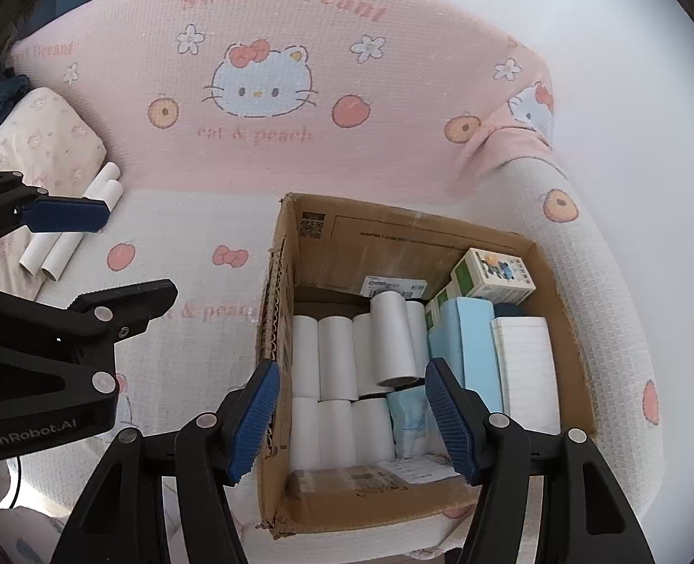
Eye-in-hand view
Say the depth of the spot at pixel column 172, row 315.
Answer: about 36.3 cm
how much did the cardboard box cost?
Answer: can't tell from the photo
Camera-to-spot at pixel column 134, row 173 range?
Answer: about 46.2 cm
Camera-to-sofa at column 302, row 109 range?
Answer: about 47.0 cm
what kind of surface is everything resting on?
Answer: a seat covered in pink and white cartoon-print fabric
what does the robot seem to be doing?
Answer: it looks like it's packing or unpacking white rolls and other items in a cardboard box.
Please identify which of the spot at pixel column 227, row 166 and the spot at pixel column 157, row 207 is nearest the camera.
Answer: the spot at pixel column 157, row 207
